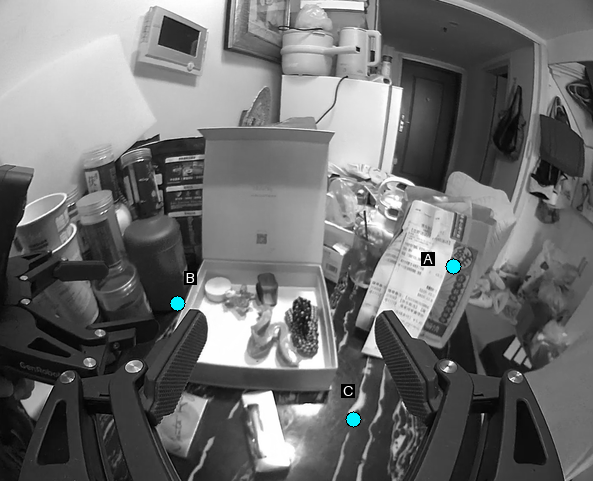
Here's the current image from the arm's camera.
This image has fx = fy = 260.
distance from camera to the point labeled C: 27 cm
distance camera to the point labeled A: 32 cm
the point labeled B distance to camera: 41 cm
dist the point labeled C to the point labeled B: 34 cm
